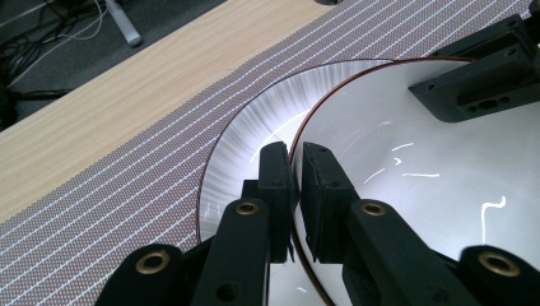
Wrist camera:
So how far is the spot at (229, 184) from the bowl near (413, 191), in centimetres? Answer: 10.3 cm.
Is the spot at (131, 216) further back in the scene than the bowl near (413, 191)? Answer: Yes.
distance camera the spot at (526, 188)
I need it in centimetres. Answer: 11.9 cm.
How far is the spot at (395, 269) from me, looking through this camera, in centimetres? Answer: 5.0 cm.
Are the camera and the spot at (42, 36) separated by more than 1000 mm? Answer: Yes.
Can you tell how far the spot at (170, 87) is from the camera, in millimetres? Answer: 248 mm.
